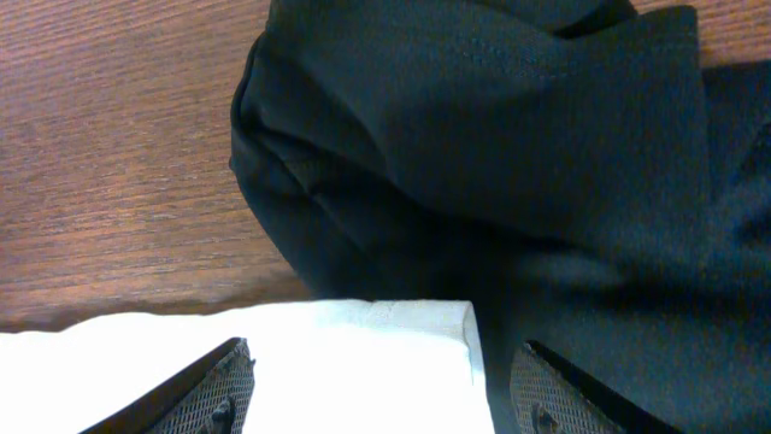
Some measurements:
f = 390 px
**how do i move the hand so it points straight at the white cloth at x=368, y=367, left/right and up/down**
left by 0.4 centimetres, then down by 1.8 centimetres

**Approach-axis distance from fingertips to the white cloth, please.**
1.5 centimetres

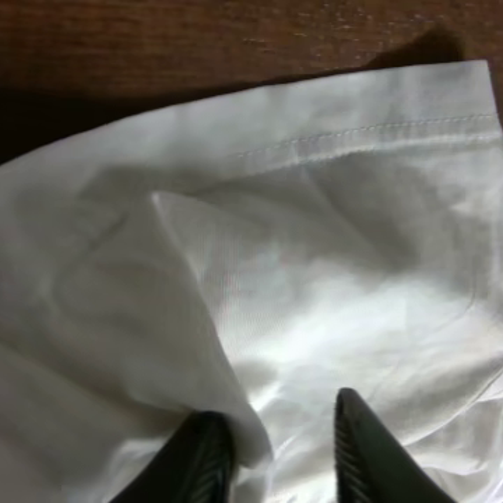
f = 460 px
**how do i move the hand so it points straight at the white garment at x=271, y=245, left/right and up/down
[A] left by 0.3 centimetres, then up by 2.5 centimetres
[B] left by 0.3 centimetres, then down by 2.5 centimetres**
[A] left by 0.3 centimetres, then up by 2.5 centimetres

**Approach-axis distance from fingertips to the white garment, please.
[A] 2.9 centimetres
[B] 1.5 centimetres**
[A] 2.9 centimetres

